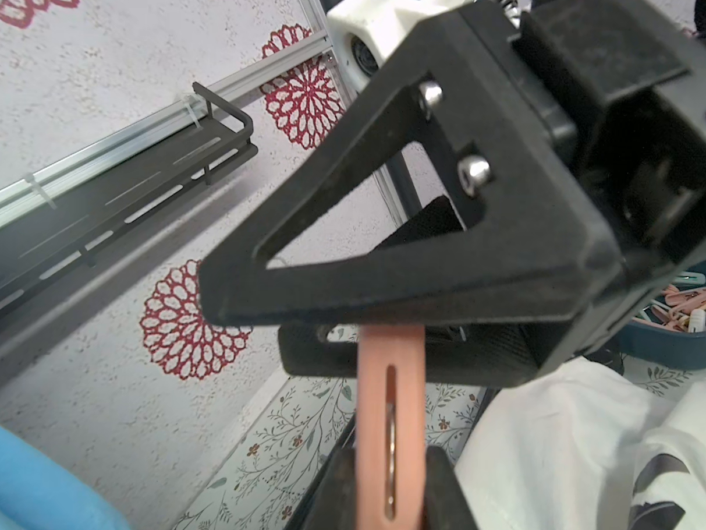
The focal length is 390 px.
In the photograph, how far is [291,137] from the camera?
2.298ft

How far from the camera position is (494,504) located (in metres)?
0.280

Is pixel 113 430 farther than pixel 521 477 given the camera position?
Yes

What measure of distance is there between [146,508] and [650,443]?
0.595m

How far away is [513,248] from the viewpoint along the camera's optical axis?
0.061 metres

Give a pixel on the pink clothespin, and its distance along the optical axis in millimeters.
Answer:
[373, 377], 79 millimeters

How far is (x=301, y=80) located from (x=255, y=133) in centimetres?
14.2

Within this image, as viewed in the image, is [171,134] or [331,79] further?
[331,79]

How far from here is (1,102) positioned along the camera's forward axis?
443 mm

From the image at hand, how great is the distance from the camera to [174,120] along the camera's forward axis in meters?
0.549

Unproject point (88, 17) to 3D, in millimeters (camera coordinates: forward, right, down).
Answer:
(499, -312, -280)

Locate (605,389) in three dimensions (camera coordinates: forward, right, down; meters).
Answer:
(0.302, 0.208, 0.096)

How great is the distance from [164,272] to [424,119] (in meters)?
0.556

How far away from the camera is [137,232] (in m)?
0.540

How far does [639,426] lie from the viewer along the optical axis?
10.71 inches

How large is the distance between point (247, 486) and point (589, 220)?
602mm

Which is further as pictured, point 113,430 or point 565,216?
point 113,430

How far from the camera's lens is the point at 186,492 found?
0.596 m
